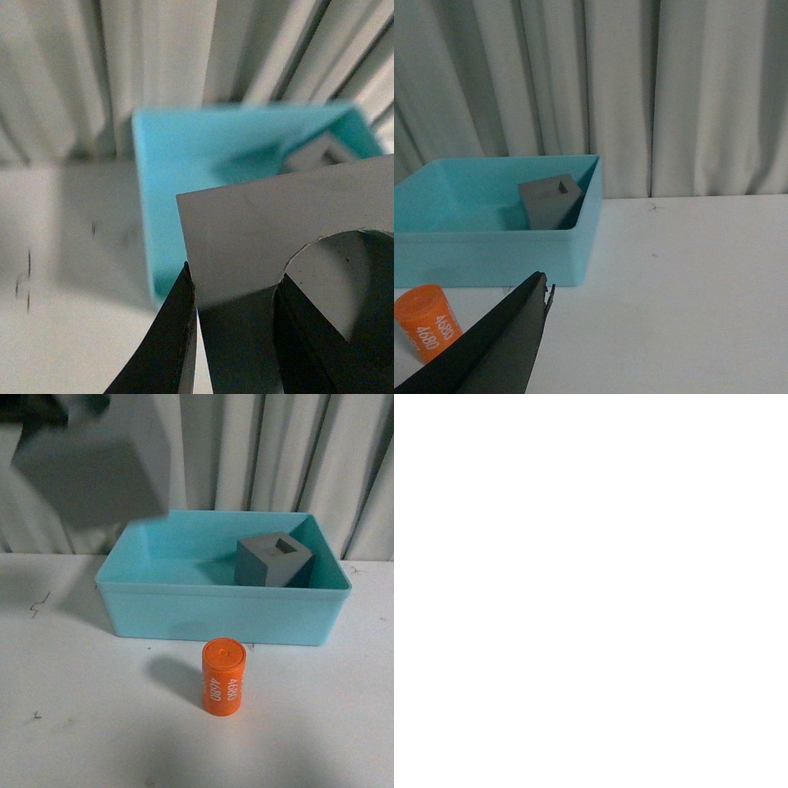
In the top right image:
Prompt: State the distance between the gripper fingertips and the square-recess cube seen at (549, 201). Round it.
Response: About 41 centimetres.

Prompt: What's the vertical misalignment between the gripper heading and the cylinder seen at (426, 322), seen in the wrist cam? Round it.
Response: 20 centimetres down in the wrist view.

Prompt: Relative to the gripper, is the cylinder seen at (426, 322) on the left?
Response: Yes.

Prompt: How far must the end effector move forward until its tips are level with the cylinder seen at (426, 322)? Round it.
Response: The cylinder seen at (426, 322) is 14 centimetres ahead.

